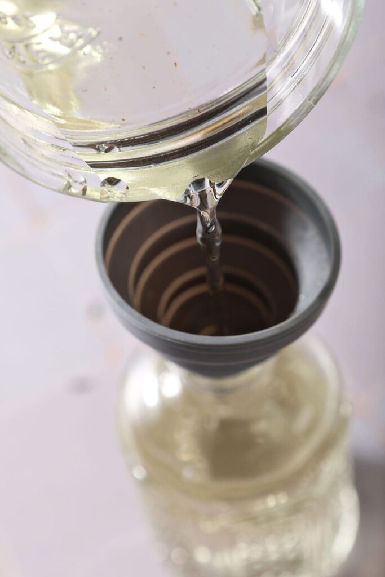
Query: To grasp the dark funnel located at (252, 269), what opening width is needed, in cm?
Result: About 7.8 cm
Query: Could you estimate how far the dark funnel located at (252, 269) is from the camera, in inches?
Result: About 15.1 in
